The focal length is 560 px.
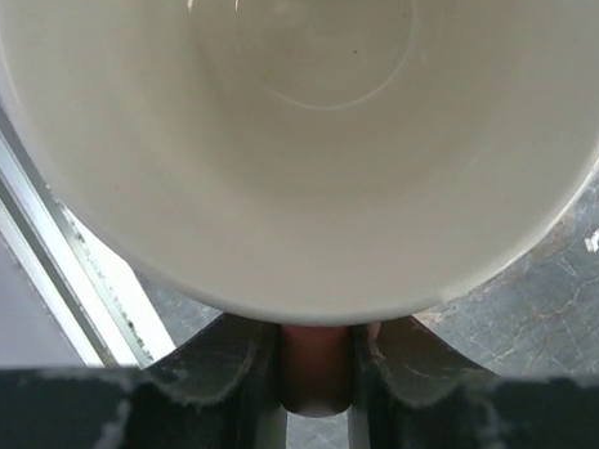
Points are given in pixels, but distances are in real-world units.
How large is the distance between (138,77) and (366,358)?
0.207ft

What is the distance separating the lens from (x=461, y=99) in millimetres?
109

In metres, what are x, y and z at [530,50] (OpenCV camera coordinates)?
(0.039, -0.029, 0.090)

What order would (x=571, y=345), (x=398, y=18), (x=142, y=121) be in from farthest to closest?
(x=571, y=345) > (x=398, y=18) > (x=142, y=121)

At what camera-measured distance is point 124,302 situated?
255 millimetres

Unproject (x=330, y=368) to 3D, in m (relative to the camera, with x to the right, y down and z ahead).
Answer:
(0.006, 0.026, 0.101)

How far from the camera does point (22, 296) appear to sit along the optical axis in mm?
291

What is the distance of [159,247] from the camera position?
0.081 m

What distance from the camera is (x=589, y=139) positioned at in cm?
7.5

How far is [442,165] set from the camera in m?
0.100

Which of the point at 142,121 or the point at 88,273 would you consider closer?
the point at 142,121

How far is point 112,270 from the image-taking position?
246 mm

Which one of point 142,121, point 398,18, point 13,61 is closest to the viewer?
point 13,61

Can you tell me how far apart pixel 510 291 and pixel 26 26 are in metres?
0.208

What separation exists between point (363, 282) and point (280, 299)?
0.041 ft

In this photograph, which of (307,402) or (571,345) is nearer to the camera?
(307,402)

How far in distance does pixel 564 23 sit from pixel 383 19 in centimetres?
6.5

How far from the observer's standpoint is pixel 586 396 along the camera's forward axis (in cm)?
3.3

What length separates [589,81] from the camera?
0.077m

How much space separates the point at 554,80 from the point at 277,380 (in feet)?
0.213

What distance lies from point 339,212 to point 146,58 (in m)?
0.047

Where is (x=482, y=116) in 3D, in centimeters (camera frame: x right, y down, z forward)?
(3.4, -2.0, 10.0)

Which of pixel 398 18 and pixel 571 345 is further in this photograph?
pixel 571 345
